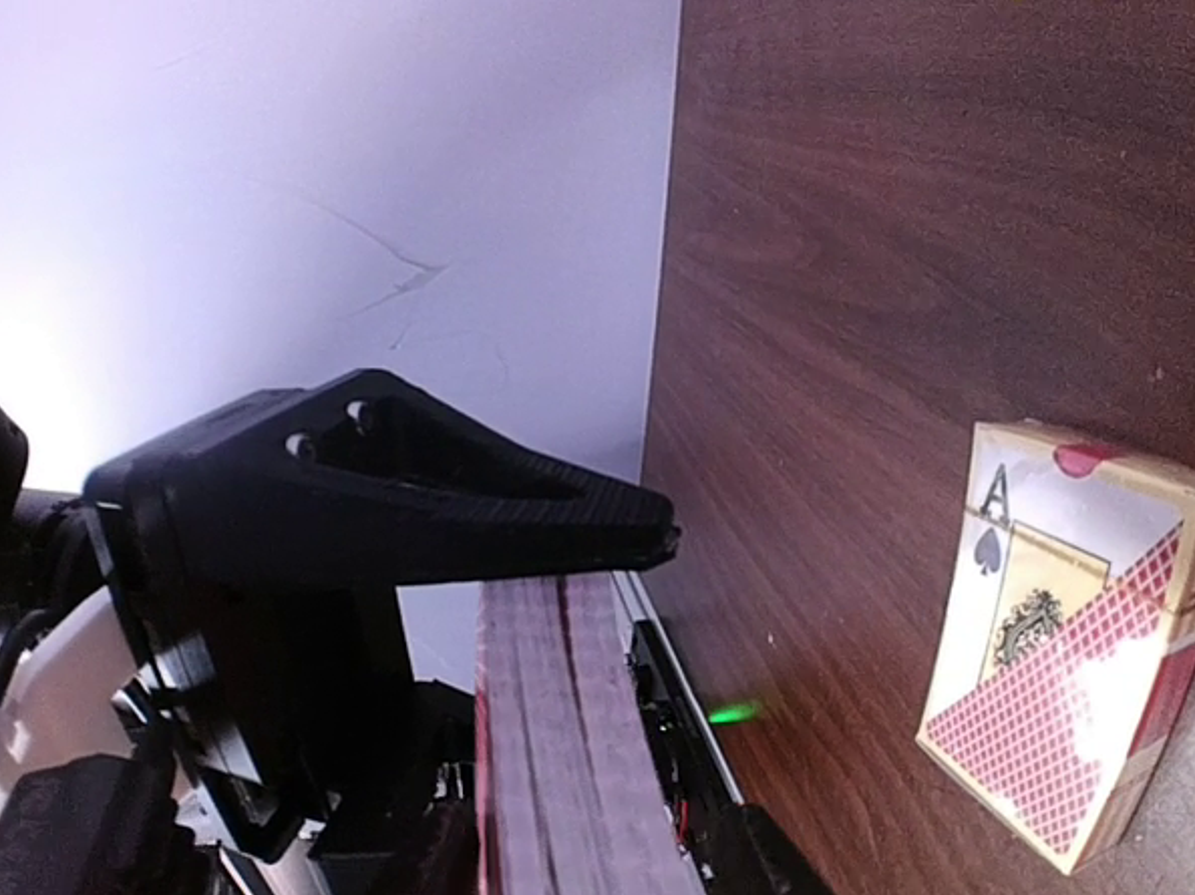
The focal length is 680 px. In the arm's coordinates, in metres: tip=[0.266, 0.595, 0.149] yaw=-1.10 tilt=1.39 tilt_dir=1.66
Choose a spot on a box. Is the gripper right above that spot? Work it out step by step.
Box: at (1087, 562)
Spot straight below the gripper: (596, 841)
Error right in the image ≈ -0.003 m
Error up in the image ≈ 0.034 m
Image right, in the arm's axes = (cos(yaw), sin(yaw)) = (cos(-1.10), sin(-1.10)) = (0.454, -0.891)
Image up, in the arm's axes = (-sin(yaw), cos(yaw)) = (0.891, 0.454)
Move = error right * image right + error up * image up = -0.003 * (0.454, -0.891) + 0.034 * (0.891, 0.454) = (0.029, 0.018) m
Goal = tip + move = (0.266, 0.595) + (0.029, 0.018) = (0.295, 0.613) m
Length of the move = sqrt(0.029^2 + 0.018^2) = 0.034 m
Lined up (within 0.02 m)? 0.034 >= 0.02, so no
